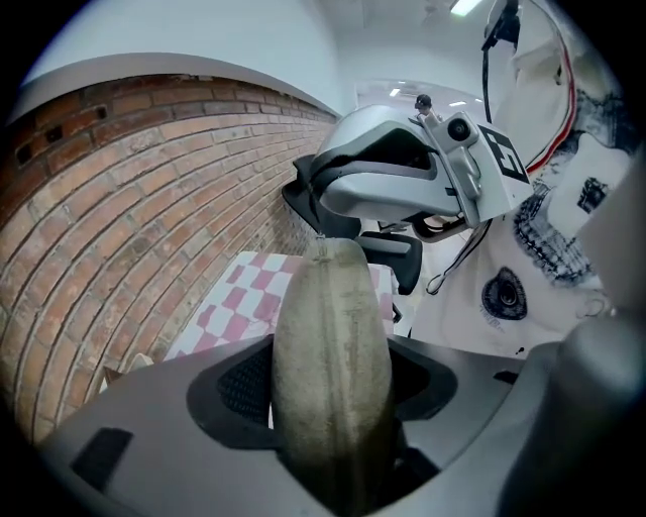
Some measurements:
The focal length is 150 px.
Q1. what is distance of pixel column 341, row 294 to the camera
Measure in cm. A rough figure will do.
A1. 9 centimetres

Q2. Could you work out the distance between pixel column 392, row 125 and pixel column 361, row 189? Measure in cm. A rough figure will do.
A2. 6 centimetres

Q3. Which is at a greater distance from the camera, pixel column 260, row 249 or pixel column 236, row 210?
A3. pixel column 260, row 249

Q4. Looking at this photo, what's the depth of pixel column 392, row 125? Measure in cm. A rough figure will do.
A4. 7 centimetres

Q5. Which is closest to the camera between pixel column 219, row 182 and pixel column 361, row 189?
A5. pixel column 361, row 189

Q6. What's the distance to pixel column 404, row 269 from the camera position? Measure in cm. A rough figure will do.
A6. 79 centimetres

